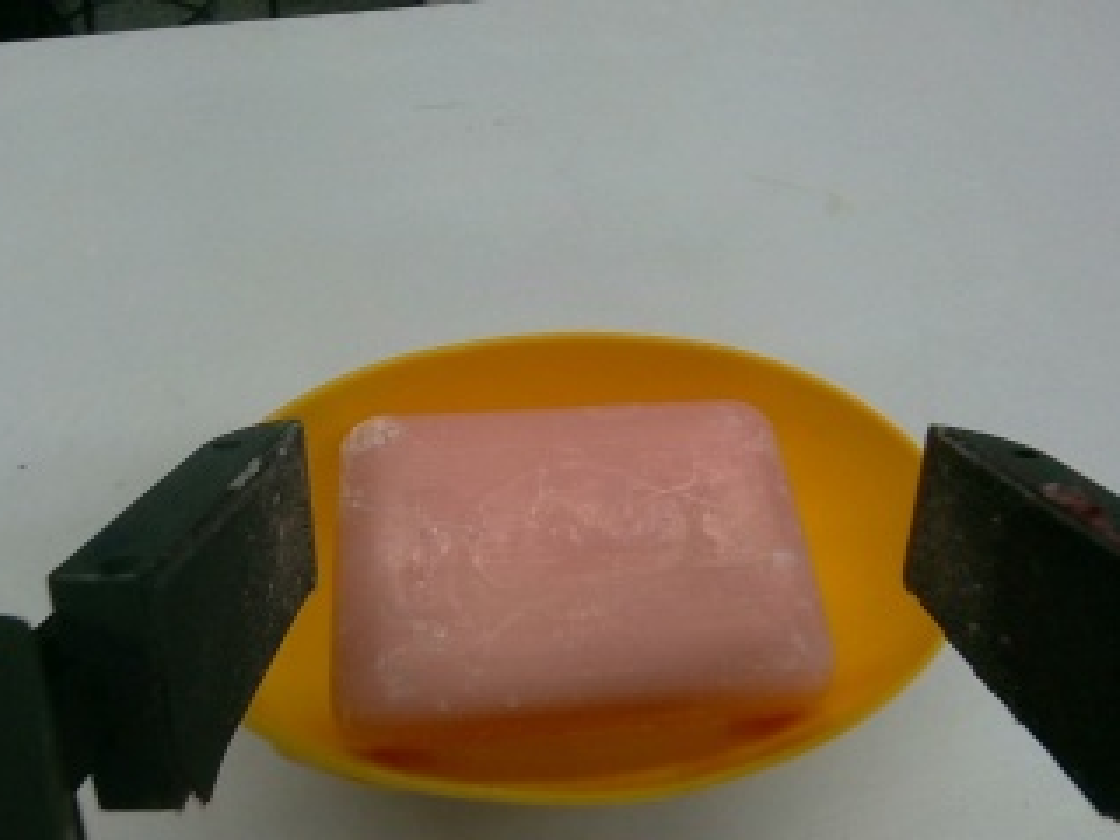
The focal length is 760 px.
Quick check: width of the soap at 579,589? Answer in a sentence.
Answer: The true width of the soap at 579,589 is 52 mm.
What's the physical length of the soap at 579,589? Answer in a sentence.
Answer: Lengthwise, the soap at 579,589 comes in at around 73 mm.
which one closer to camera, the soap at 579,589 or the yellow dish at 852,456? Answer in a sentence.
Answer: Looking at the soap at 579,589 and the yellow dish at 852,456, the camera sits closer to the soap.
